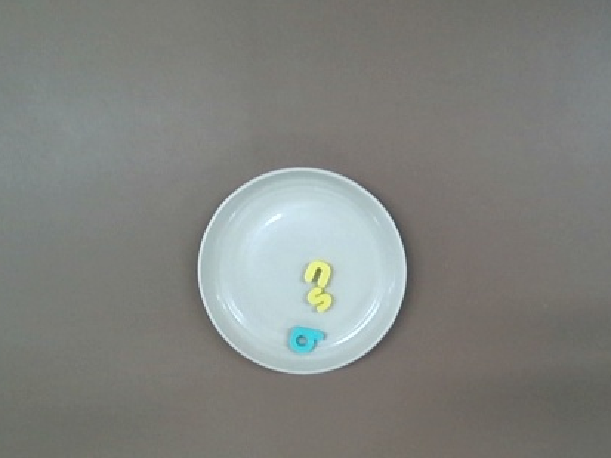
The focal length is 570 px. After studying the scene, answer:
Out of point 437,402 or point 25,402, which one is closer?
point 437,402

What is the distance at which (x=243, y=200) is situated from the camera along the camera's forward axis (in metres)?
0.553

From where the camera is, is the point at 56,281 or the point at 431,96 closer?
the point at 431,96

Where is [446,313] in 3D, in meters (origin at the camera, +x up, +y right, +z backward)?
(-0.085, 0.141, -0.560)

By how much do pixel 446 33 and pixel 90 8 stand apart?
33.7cm

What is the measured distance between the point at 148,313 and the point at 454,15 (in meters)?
0.417

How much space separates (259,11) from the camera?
560 mm

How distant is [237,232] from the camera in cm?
56.3

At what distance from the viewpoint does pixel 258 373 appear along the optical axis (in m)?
0.580

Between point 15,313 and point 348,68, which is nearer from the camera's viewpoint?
point 348,68

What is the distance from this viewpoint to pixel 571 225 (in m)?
0.545

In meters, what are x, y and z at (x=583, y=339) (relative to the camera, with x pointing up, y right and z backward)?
(-0.111, 0.280, -0.549)

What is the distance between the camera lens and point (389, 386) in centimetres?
56.8

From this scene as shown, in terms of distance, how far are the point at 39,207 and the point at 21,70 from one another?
0.132 metres

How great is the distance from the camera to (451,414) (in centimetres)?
56.4

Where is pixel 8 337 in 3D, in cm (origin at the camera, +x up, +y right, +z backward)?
(-11.2, -30.2, -59.9)

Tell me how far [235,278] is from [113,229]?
132 millimetres

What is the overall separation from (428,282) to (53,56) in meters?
0.422

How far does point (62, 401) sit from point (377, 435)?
32.8cm

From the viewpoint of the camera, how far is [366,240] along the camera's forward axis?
555 mm

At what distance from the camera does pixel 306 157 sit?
0.564 m
